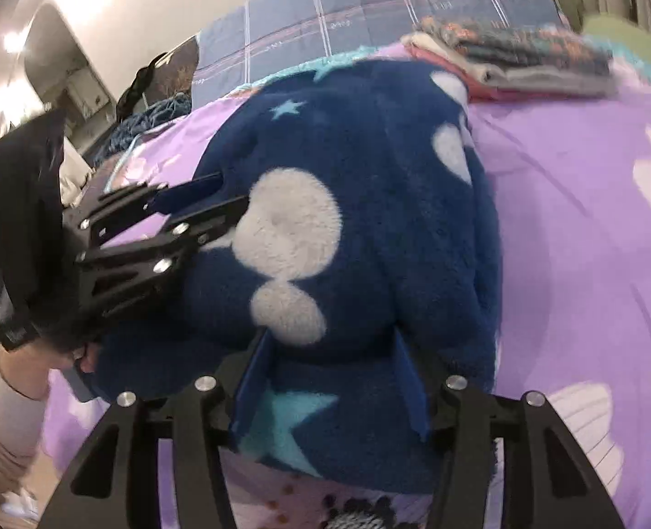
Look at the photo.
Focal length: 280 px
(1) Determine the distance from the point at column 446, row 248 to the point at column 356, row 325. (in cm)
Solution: 4.3
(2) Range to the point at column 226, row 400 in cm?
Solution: 7.1
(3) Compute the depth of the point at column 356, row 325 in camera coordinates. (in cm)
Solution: 10.0
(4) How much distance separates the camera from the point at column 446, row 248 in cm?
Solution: 9.1
